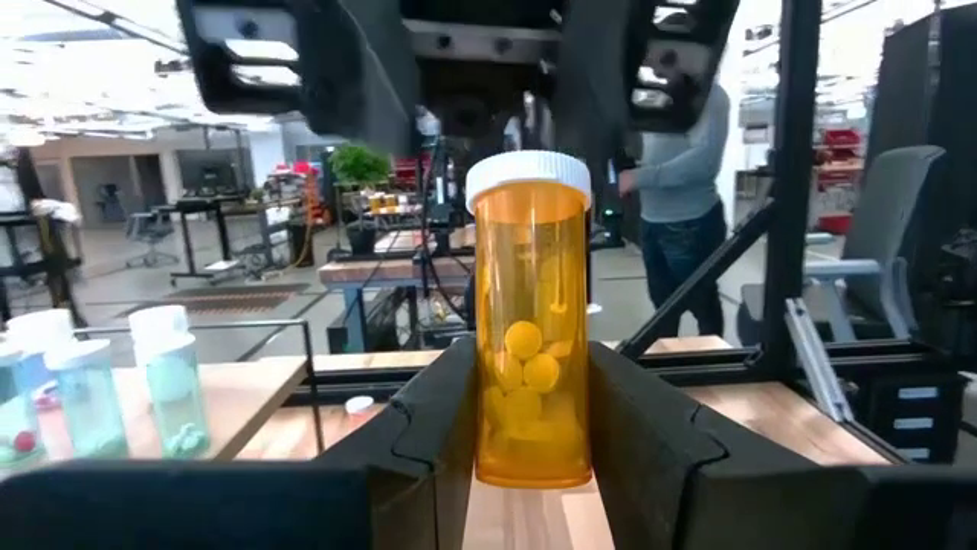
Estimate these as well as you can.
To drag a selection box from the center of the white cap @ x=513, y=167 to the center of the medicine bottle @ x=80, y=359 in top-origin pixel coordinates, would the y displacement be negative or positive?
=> positive
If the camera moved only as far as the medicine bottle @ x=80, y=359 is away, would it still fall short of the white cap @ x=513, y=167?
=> no
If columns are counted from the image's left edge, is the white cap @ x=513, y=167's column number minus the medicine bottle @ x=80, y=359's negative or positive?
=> positive
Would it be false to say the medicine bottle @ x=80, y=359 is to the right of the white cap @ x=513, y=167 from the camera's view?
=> yes
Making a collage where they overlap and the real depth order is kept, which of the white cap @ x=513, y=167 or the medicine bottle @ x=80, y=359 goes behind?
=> the medicine bottle
